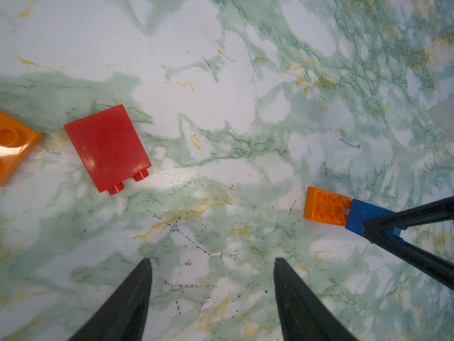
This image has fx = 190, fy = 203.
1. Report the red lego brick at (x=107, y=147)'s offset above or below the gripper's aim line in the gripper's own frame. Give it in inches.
1.8in up
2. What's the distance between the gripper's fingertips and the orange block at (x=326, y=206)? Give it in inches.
6.3in
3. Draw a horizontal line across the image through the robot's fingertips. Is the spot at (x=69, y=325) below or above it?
below
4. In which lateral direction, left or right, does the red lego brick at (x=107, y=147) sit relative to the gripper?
left
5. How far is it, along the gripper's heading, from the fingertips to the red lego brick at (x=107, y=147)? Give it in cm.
3.8cm
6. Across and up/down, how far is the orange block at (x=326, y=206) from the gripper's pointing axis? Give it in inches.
4.8in right, 1.7in down
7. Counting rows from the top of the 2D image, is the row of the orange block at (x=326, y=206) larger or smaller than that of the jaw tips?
smaller
